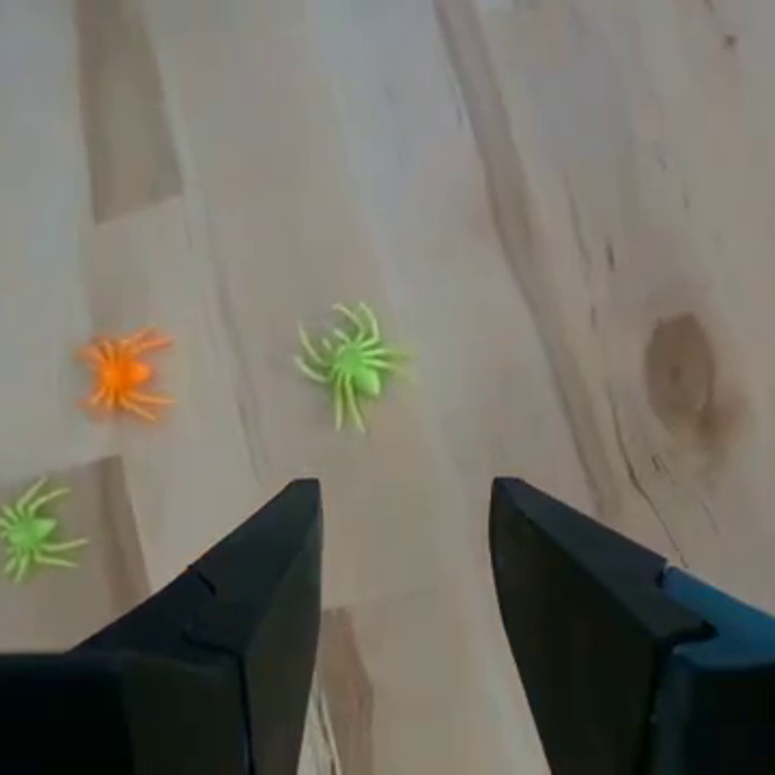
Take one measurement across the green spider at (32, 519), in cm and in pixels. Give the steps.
Actual size ~ 2.3 cm
Opposite edges: (24, 493), (46, 565)
Apparent size = sqrt((46 - 24)**2 + (565 - 493)**2) = 75 px
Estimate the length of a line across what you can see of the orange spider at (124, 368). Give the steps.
Actual size ~ 2.1 cm
Opposite edges: (124, 339), (124, 410)
Apparent size = 410 - 339 = 71 px
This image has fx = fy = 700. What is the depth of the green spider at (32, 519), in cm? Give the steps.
Depth = focal length * actual size / apparent size = 700 * 2.3 / 75 = 21.5 cm
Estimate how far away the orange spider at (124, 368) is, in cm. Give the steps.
Depth = focal length * actual size / apparent size = 700 * 2.1 / 71 = 20.7 cm
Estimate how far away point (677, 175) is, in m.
0.177
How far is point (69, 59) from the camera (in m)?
0.219
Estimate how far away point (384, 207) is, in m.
0.193
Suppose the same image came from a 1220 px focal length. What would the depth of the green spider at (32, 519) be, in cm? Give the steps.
Depth = focal length * actual size / apparent size = 1220 * 2.3 / 75 = 37.4 cm
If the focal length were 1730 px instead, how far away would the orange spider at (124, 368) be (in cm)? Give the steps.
Depth = focal length * actual size / apparent size = 1730 * 2.1 / 71 = 51.2 cm
